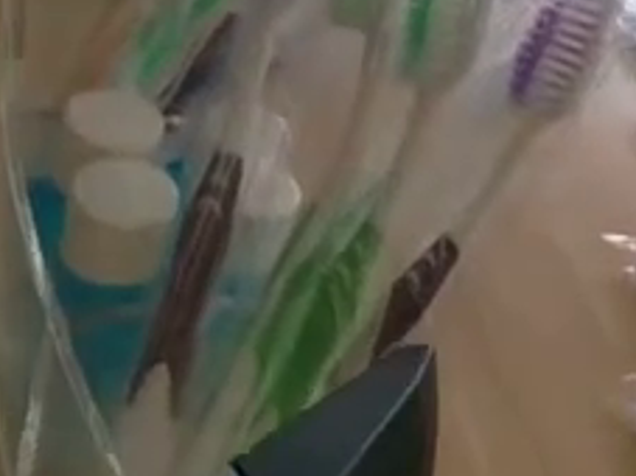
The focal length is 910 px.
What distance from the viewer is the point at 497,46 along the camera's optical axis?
17.1 cm

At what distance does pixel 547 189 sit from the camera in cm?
44.3

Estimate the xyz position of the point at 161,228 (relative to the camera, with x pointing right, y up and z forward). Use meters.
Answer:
(-0.033, 0.002, 0.215)

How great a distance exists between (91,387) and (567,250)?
0.830 ft

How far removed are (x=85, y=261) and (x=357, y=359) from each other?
64 millimetres

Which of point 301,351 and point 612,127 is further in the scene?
point 612,127

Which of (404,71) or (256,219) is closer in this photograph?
(404,71)

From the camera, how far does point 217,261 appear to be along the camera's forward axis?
0.210 meters

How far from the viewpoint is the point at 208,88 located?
220 mm

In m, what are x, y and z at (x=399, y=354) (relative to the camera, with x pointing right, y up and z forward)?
(0.009, -0.013, 0.102)

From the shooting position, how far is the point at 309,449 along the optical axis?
7.9cm

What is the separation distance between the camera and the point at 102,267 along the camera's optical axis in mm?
217

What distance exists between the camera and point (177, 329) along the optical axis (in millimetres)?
213

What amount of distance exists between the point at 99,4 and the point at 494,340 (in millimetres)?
195

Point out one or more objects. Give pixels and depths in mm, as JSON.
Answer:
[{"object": "station", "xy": [203, 191], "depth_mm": 215}]

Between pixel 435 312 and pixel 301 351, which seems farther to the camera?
pixel 435 312

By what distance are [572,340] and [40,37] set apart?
25.1cm

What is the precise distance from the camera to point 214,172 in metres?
0.214
